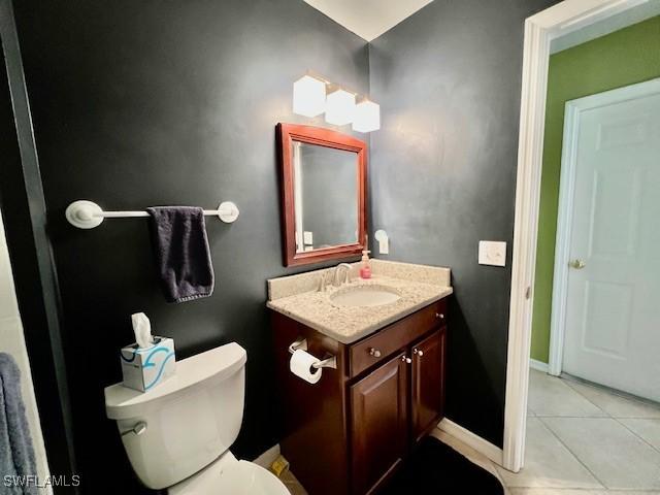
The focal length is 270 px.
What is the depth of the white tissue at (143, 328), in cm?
92.1
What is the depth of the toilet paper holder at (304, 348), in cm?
102.1
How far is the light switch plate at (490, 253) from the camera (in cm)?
135.1
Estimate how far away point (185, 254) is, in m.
1.037
